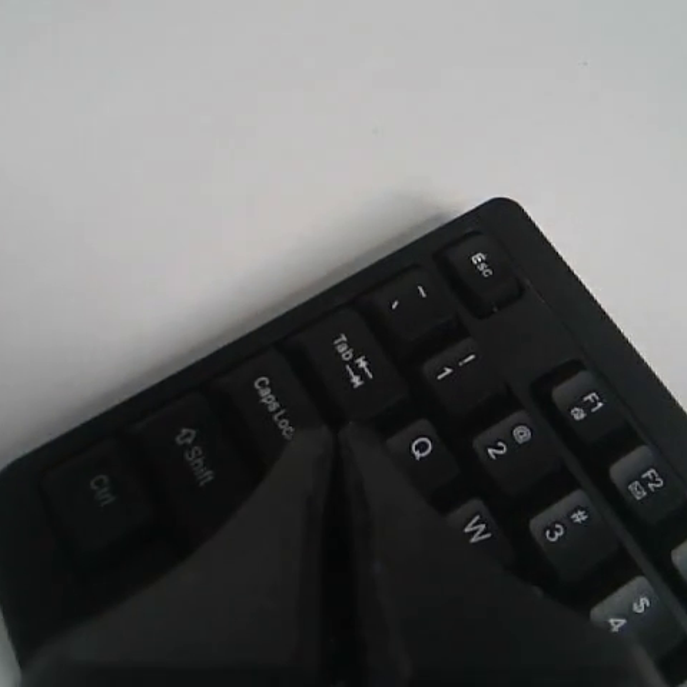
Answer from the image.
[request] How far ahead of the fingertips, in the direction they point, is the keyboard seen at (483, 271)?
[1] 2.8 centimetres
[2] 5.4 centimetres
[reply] 2
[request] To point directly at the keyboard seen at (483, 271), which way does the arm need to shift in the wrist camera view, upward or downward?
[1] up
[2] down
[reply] 1
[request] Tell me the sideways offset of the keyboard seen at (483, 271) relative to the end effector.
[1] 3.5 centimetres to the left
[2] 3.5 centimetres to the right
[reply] 2
